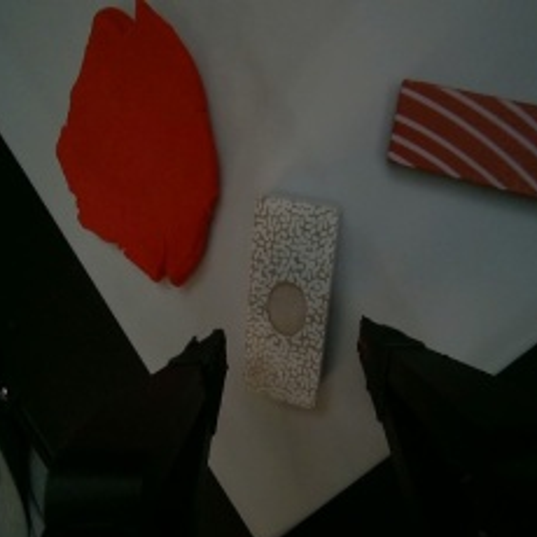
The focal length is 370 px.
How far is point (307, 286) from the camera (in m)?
0.165
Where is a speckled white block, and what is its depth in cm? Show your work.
Location: (290, 293)
Edges: (250, 298), (327, 305)
Size in the image = √((327 - 250)² + (305 - 298)²) = 77 px
True size ≈ 3.6 cm
Distance from the camera = focal length · true size / size in the image = 370 · 3.6 / 77 = 17.3 cm
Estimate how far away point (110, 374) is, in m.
0.229
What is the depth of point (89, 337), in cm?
22.7
